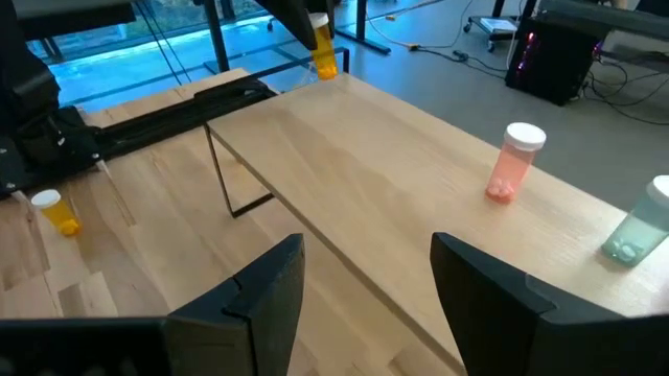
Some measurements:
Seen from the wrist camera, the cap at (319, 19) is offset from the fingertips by thirty-four millimetres left.
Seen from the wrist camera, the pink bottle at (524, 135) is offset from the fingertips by one hundred nineteen millimetres right.
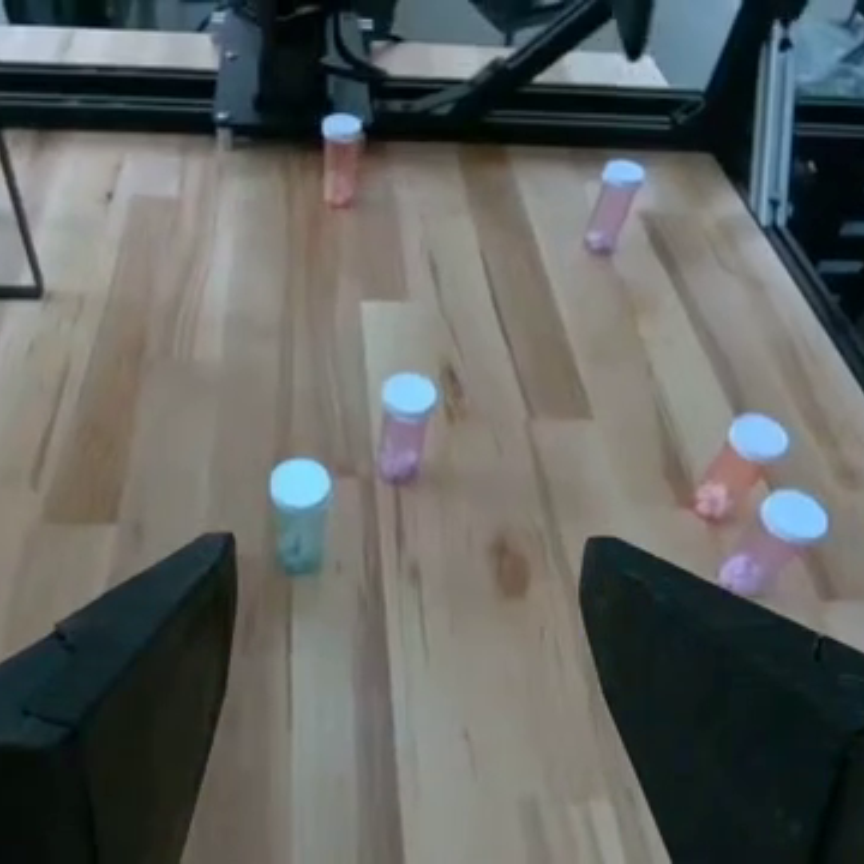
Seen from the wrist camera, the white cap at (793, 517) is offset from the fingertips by one hundred eighty-three millimetres right.
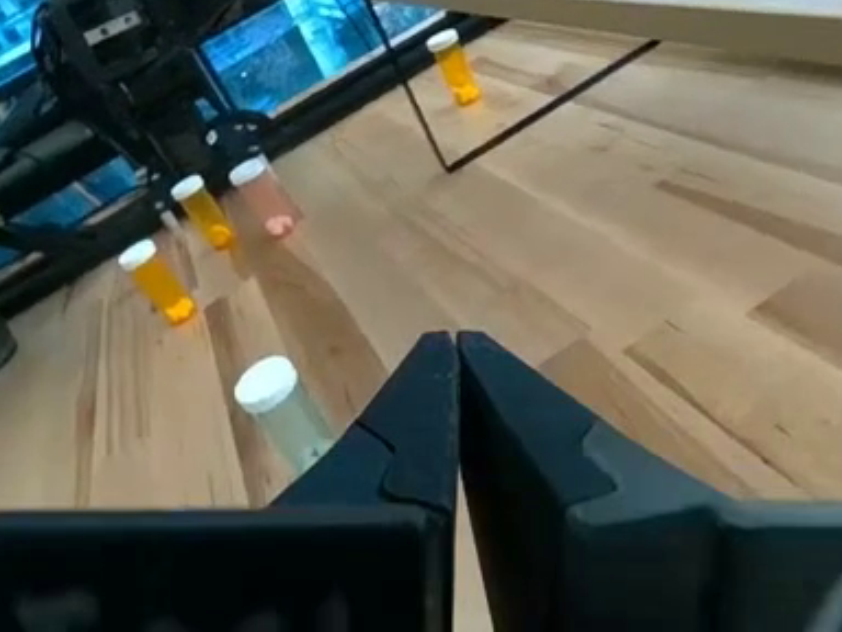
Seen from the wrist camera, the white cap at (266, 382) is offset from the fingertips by sixty-five millimetres left.
